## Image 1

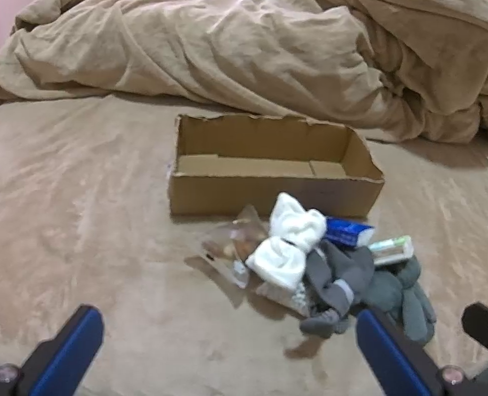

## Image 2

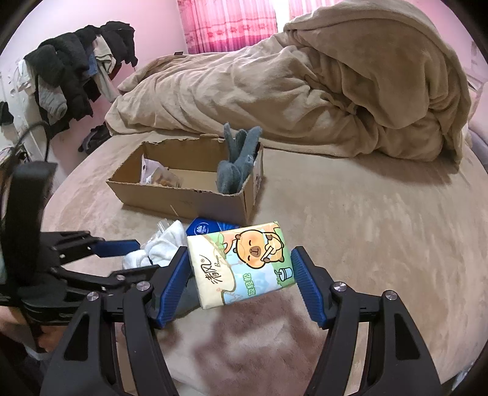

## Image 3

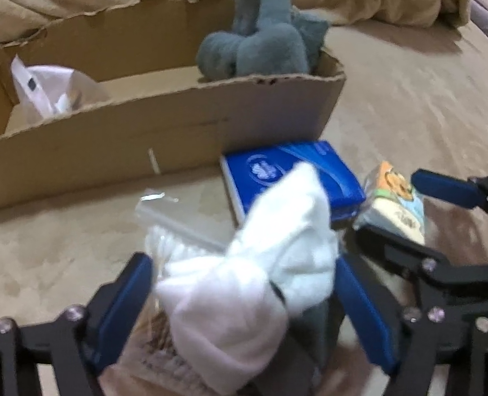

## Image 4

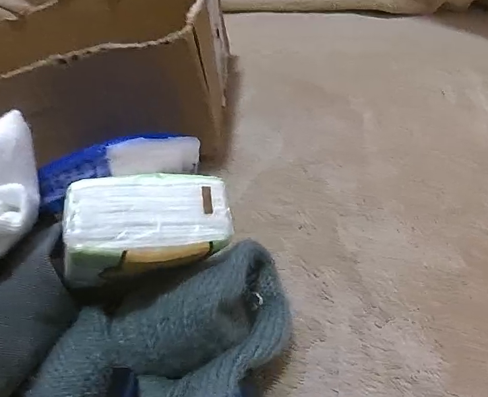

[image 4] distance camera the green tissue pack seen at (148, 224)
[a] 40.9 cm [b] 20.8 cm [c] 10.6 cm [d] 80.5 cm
[c]
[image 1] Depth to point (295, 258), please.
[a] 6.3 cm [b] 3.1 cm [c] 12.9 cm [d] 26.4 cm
[d]
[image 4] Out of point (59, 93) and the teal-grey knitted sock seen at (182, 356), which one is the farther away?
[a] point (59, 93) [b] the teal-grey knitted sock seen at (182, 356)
[a]
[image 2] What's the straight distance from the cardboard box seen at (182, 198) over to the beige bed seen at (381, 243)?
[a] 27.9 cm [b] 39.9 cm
[a]
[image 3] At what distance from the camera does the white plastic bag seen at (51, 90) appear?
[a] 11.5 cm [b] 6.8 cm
[a]
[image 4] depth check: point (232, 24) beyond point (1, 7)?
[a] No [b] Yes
[a]
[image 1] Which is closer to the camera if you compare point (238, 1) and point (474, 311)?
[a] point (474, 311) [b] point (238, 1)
[a]
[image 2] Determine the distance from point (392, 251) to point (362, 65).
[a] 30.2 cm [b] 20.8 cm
[a]
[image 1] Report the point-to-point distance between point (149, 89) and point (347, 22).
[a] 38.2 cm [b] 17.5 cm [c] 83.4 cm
[a]
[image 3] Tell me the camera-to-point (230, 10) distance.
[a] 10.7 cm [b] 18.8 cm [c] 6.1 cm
[b]
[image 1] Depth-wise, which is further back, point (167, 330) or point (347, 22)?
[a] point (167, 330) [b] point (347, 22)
[b]
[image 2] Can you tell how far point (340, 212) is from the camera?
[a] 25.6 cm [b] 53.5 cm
[a]
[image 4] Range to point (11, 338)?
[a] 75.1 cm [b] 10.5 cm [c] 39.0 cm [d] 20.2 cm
[b]
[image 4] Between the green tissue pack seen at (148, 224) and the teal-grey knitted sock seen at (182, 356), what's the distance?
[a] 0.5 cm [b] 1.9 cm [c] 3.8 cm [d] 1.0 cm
[c]
